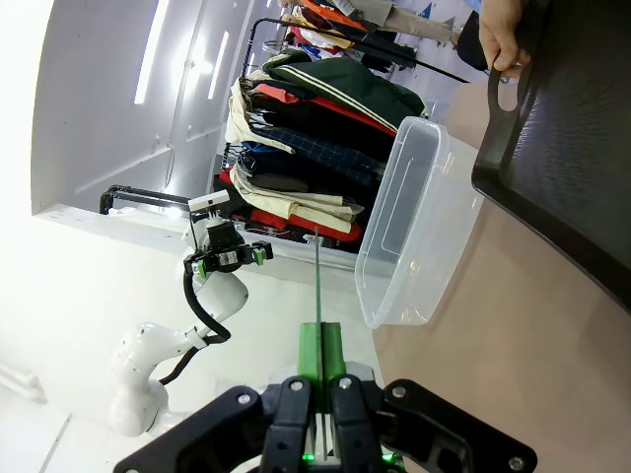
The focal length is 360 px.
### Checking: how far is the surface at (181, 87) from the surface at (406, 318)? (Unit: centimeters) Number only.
410.9

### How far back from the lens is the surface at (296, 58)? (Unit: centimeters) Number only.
150.7

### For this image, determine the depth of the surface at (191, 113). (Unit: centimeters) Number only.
435.9

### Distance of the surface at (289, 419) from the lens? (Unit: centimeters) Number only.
9.9

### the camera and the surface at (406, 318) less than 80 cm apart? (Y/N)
Y

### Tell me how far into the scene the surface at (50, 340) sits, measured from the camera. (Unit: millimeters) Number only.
2020

